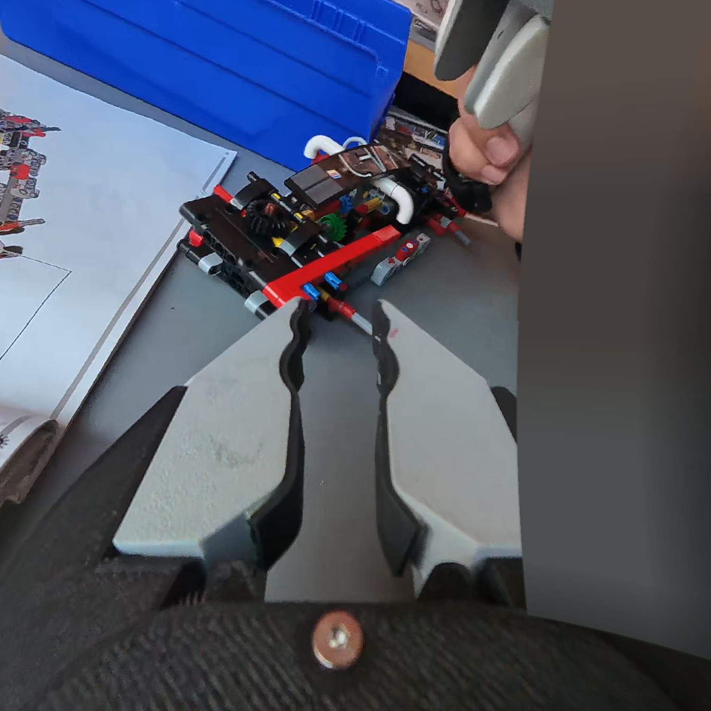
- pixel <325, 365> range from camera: 22.3 cm
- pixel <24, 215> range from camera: 20.4 cm
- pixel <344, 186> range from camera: 21.7 cm
